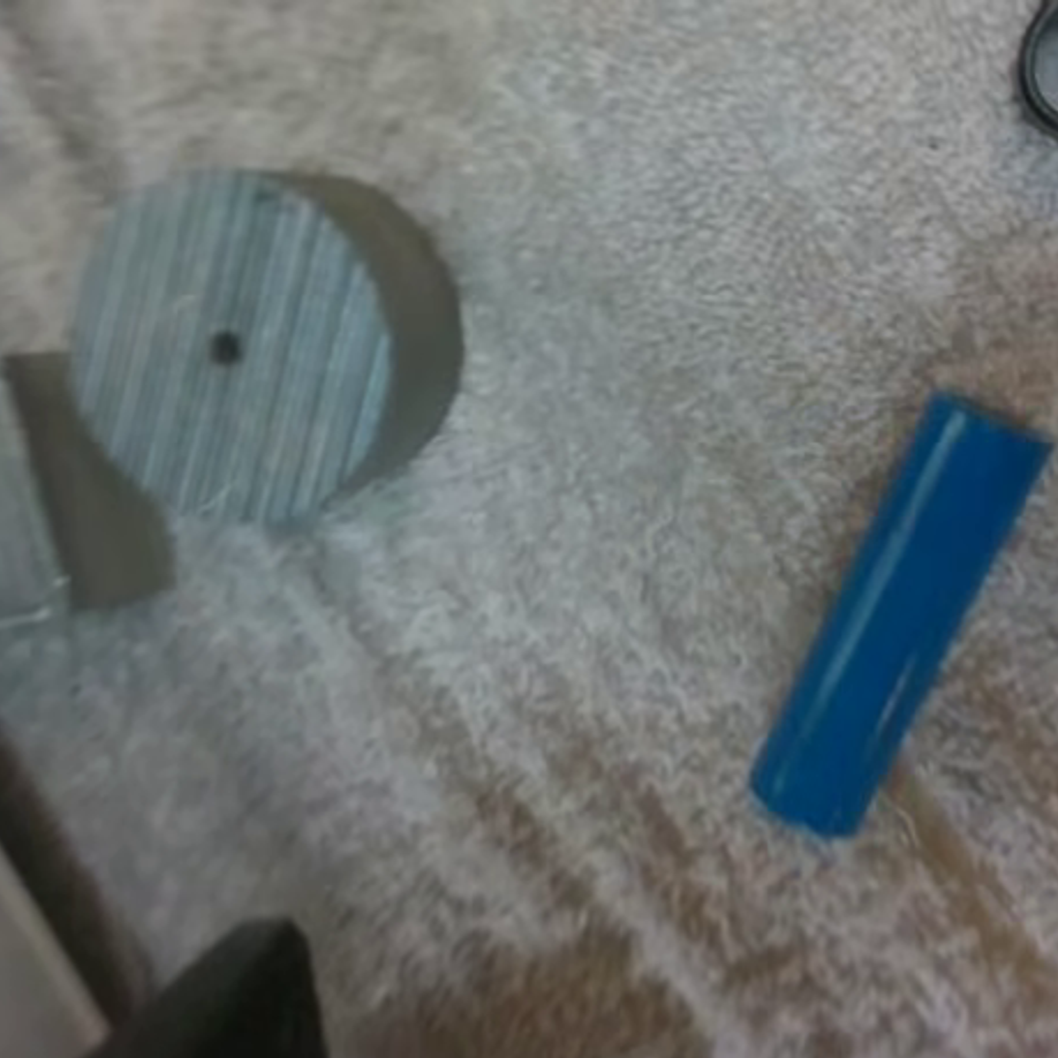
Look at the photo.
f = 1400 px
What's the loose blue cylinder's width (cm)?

1.7 centimetres.

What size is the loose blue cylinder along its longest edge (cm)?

6.5 centimetres.

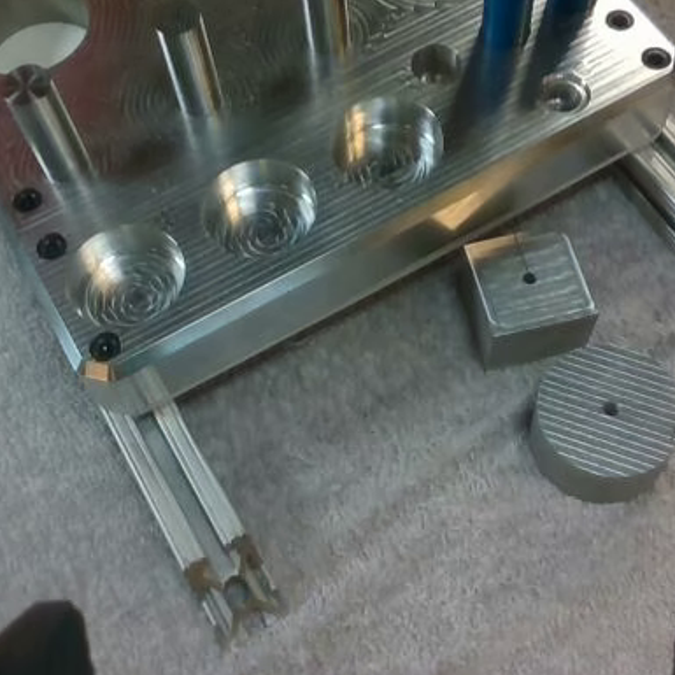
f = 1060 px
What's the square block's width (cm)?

4.3 centimetres.

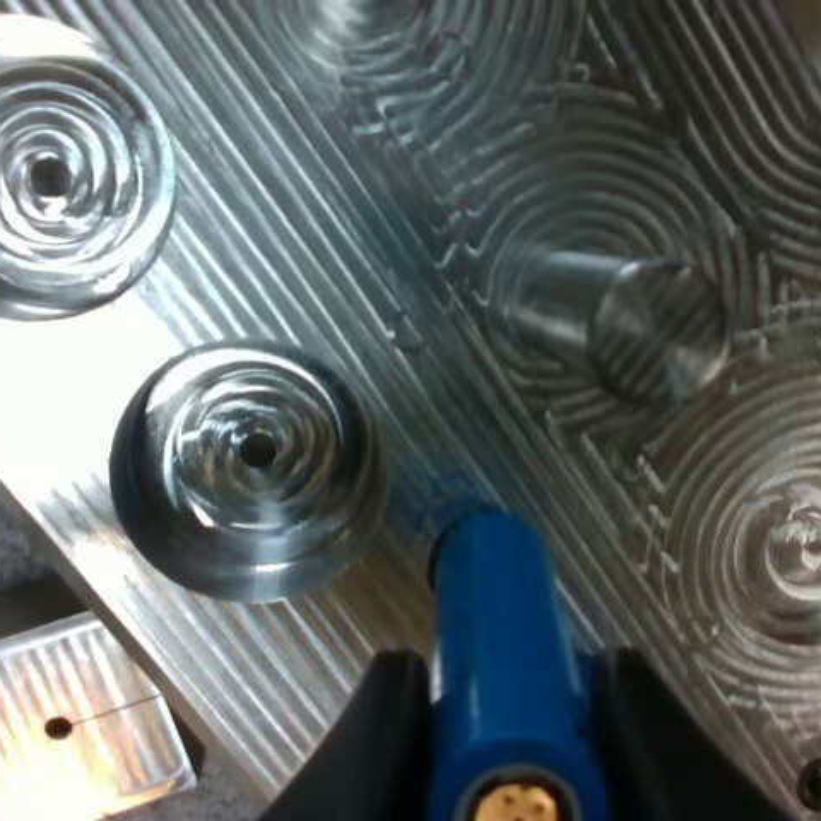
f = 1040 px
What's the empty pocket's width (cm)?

4.0 centimetres.

